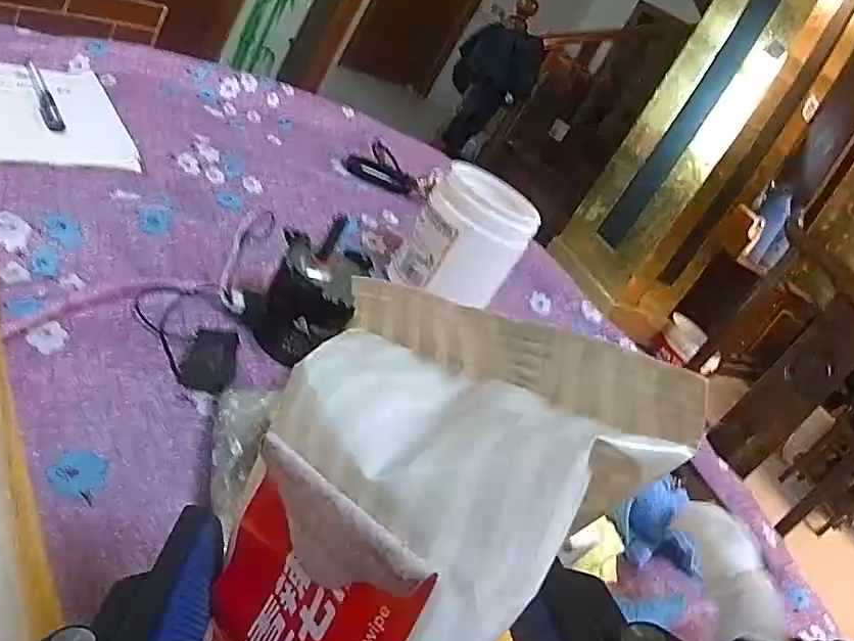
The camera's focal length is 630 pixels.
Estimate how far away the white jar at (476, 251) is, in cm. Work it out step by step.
Real size ≈ 8.4 cm
Edge pixels: (417, 214), (509, 272)
Size in the image = sqrt((509 - 417)^2 + (272 - 214)^2) = 109 px
Depth = focal length * real size / size in the image = 630 * 8.4 / 109 = 48.6 cm
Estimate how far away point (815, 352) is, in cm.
96.3
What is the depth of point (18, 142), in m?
0.405
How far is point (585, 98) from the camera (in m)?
3.690
